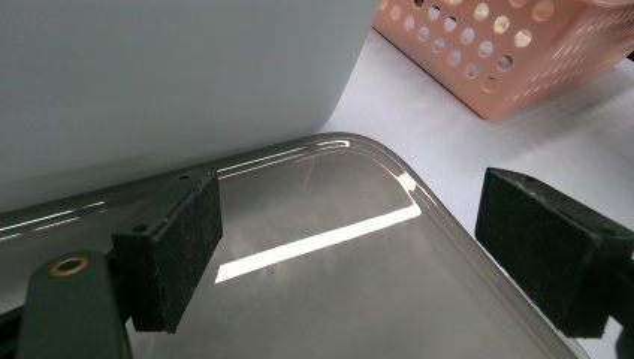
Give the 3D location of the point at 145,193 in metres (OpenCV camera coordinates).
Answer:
(-0.064, 0.005, 0.121)

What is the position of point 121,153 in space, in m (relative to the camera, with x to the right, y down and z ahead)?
(-0.065, -0.009, 0.107)

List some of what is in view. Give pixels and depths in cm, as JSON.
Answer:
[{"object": "shiny metal tray", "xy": [419, 205], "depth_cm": 15.4}]

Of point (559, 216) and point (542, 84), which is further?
point (542, 84)

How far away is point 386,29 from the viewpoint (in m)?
0.256

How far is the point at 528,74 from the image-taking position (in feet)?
0.624

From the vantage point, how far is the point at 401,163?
0.566 ft

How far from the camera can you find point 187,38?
0.284ft

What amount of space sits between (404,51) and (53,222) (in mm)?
239

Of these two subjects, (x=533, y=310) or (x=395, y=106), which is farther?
(x=395, y=106)

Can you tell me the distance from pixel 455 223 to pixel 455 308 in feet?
0.140

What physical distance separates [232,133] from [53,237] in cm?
6.9

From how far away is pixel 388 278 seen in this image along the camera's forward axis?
127 mm

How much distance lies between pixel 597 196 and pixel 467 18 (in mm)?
136

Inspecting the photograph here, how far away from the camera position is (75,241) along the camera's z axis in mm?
107

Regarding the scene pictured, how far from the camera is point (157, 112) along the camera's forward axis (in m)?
0.102

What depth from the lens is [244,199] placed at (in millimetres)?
133

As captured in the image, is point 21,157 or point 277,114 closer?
point 21,157
